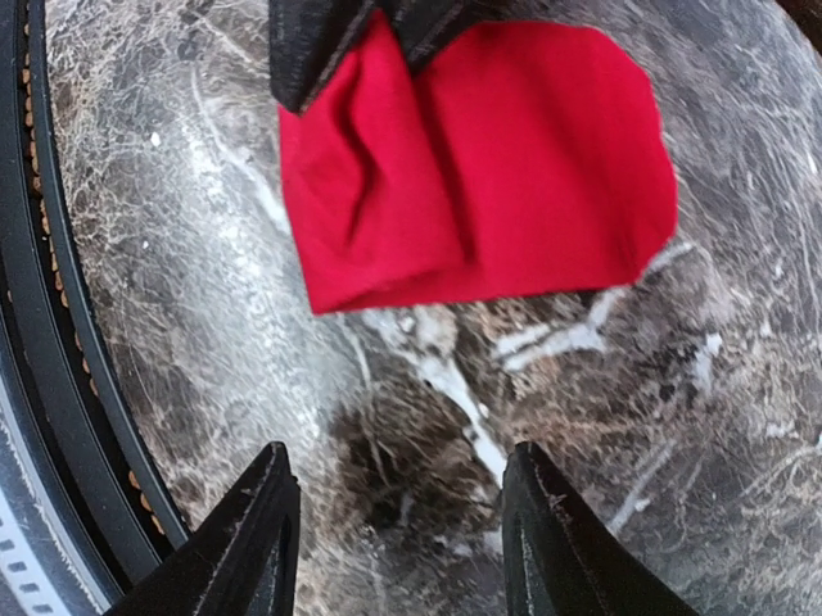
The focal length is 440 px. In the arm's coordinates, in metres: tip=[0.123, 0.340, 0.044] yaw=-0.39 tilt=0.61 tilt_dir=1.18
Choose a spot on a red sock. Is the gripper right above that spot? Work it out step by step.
Red sock: at (506, 172)
Going straight down, the gripper lands at: (404, 421)
Gap right in the picture ≈ 0.027 m
Gap up in the picture ≈ 0.066 m
Picture right, in the arm's axes = (cos(yaw), sin(yaw)) = (cos(-0.39), sin(-0.39)) = (0.925, -0.380)
Picture up, in the arm's axes = (-sin(yaw), cos(yaw)) = (0.380, 0.925)
Move = gap right × picture right + gap up × picture up = 0.027 × (0.925, -0.380) + 0.066 × (0.380, 0.925) = (0.050, 0.051) m
Goal = tip + move = (0.123, 0.340) + (0.050, 0.051) = (0.173, 0.391) m
Distance to move = √(0.050² + 0.051²) = 0.071 m
Lined up (within 0.02 m)? 0.071 ≥ 0.02, so no
